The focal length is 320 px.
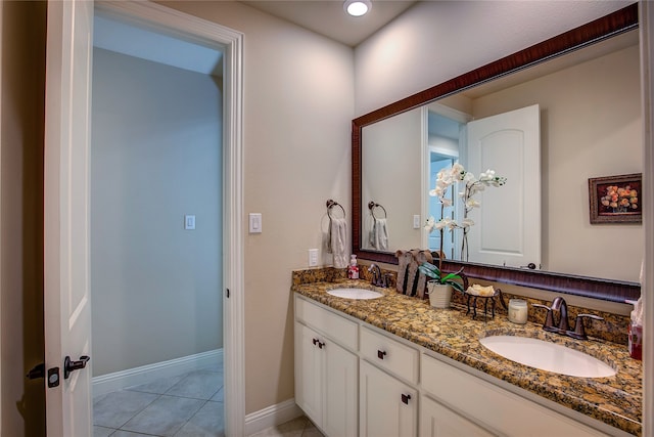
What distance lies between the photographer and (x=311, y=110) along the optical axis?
212cm

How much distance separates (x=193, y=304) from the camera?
8.87 ft

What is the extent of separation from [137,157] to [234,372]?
1728 millimetres

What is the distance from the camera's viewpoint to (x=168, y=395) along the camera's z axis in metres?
2.31

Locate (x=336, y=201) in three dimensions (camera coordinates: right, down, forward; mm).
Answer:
(68, -121, 2229)

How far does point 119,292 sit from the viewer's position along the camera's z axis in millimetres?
2373

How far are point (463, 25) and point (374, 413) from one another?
1.89m

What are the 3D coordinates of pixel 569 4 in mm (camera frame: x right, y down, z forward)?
(941, -828, 1243)

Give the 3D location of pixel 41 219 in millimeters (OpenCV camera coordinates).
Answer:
(-996, 4, 1117)

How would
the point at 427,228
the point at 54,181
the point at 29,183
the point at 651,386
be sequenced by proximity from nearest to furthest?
the point at 651,386 → the point at 54,181 → the point at 29,183 → the point at 427,228

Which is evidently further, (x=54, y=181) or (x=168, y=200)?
(x=168, y=200)

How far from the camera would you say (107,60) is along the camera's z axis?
91.7 inches

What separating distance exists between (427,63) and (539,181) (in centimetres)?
91

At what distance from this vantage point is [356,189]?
2.26 metres

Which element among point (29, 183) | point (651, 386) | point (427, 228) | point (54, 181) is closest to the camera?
point (651, 386)

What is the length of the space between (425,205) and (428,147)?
32 centimetres

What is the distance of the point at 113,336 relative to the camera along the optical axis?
237 cm

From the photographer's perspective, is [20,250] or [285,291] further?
[285,291]

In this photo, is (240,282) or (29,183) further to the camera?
(240,282)

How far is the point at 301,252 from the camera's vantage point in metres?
2.07

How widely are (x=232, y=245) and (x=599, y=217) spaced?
1655 millimetres

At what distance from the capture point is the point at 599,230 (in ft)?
3.79

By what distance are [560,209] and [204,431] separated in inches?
86.4
